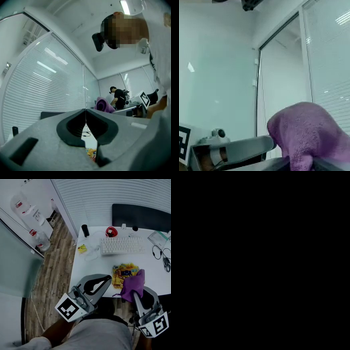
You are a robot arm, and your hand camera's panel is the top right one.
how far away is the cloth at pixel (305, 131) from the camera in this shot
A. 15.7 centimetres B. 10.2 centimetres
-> B
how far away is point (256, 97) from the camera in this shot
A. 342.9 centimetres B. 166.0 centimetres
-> B
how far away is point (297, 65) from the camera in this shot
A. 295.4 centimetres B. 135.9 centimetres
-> B
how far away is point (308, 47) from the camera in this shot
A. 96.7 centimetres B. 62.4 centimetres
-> A
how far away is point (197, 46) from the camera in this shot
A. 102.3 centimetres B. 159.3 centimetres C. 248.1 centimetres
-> B
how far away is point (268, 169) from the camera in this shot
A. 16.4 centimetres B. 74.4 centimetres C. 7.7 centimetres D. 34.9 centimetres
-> C
